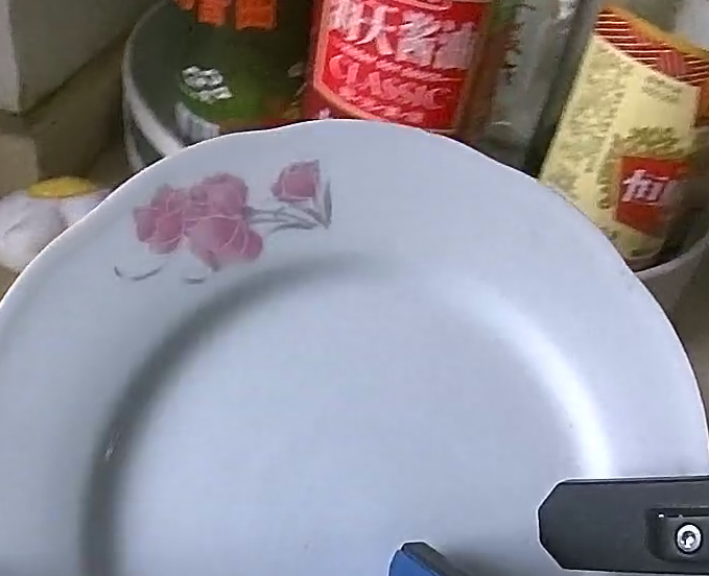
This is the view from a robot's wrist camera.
Looking through the camera, the spot at pixel column 80, row 257 is about 14.0 cm away.
The spot at pixel column 587, row 410 has a depth from the camera of 16.6 cm.
The distance between the lens and the spot at pixel column 120, row 210 is 14.4 cm.
